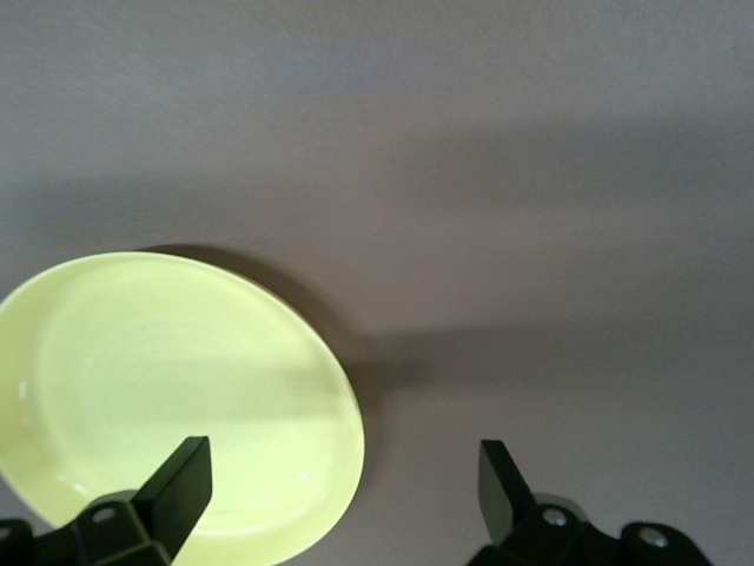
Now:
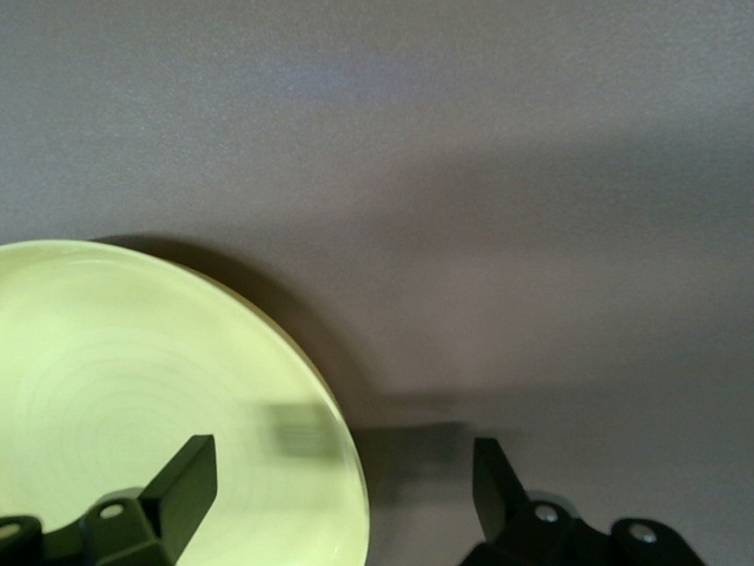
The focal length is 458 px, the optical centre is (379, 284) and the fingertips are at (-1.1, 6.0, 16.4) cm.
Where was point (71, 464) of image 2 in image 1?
[125, 416]
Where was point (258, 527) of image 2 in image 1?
[271, 452]
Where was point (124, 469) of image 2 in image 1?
[168, 418]
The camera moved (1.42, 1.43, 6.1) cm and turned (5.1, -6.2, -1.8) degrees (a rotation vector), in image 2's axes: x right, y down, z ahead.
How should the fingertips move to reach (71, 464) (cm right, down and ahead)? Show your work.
In image 1: (125, 416)
Lens distortion: small
Without the rotation = (125, 416) rotated by (-5.1, 6.2, 1.8) degrees = (176, 446)
Parallax in x = 176 - 71 = 105 px
Pixels from centre = 176 - 379 = -203 px
Depth = (focal length * move right - pixels from centre * move ahead) / parallax = (458 * 1.42 - (-203) * 6.1) / 105 = (650.36 - (-1238.3)) / 105 = 1888.66 / 105 = 18.0 cm
Right of the camera ≈ -12.3 cm
Down from the camera ≈ 7.1 cm
From the fingertips = (right, down, depth) - fingertips = (-12.3, 7.1, 18.0) - (-1.1, 6.0, 16.4) = (-11.2, 1.1, 1.6) cm
Between the fingers? no
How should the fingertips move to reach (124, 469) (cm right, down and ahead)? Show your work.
In image 1: (168, 418)
Lens distortion: small
Without the rotation = (168, 418) rotated by (-5.1, 6.2, 1.8) degrees = (216, 451)
Parallax in x = 216 - 124 = 92 px
Pixels from centre = 216 - 379 = -163 px
Depth = (focal length * move right - pixels from centre * move ahead) / parallax = (458 * 1.42 - (-163) * 6.1) / 92 = (650.36 - (-994.3)) / 92 = 1644.66 / 92 = 17.9 cm
Right of the camera ≈ -10.2 cm
Down from the camera ≈ 7.3 cm
From the fingertips = (right, down, depth) - fingertips = (-10.2, 7.3, 17.9) - (-1.1, 6.0, 16.4) = (-9.1, 1.3, 1.5) cm
Between the fingers? no
